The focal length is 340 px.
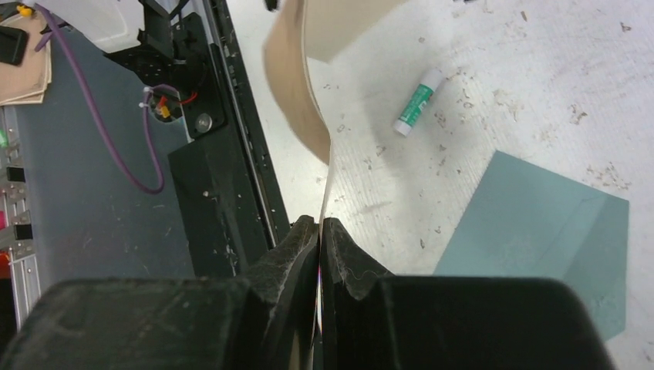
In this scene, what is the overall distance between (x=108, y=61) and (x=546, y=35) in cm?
68.7

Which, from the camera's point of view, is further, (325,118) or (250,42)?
(250,42)

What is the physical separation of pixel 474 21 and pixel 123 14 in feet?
1.28

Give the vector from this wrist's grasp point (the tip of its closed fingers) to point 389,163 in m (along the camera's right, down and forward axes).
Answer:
(0.083, -0.044, 0.260)

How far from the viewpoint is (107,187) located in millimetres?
583

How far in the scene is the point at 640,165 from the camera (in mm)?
320

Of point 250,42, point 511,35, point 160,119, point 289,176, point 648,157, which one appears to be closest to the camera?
point 648,157

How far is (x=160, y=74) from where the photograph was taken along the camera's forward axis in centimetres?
44.1

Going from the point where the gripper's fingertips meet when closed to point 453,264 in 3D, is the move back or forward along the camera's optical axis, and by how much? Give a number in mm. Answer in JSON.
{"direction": "forward", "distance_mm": 224}

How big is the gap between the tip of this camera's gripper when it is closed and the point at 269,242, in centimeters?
33.0

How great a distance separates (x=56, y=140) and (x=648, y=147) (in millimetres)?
900

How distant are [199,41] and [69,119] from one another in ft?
1.10

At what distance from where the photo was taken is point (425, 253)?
1.267 feet

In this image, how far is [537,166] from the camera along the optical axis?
351 mm

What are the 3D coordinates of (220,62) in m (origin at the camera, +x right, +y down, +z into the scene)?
(-0.161, -0.189, 0.514)

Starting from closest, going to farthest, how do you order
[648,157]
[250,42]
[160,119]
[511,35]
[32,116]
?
[648,157] < [511,35] < [250,42] < [160,119] < [32,116]

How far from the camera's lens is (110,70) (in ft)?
1.98

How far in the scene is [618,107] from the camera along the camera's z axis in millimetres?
329

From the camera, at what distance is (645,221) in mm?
315

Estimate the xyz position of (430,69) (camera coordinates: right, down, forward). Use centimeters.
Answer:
(12.4, -13.5, 39.1)

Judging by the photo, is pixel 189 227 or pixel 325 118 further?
pixel 189 227

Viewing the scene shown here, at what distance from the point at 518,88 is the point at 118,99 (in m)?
0.62

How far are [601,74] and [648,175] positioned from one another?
0.357 ft

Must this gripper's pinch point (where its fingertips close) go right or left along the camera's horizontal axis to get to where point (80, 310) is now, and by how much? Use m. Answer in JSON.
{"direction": "left", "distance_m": 0.021}

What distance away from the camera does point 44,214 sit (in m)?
0.64

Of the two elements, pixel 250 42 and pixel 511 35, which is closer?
pixel 511 35

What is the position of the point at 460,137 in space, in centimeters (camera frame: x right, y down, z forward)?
(15.5, -5.4, 38.1)
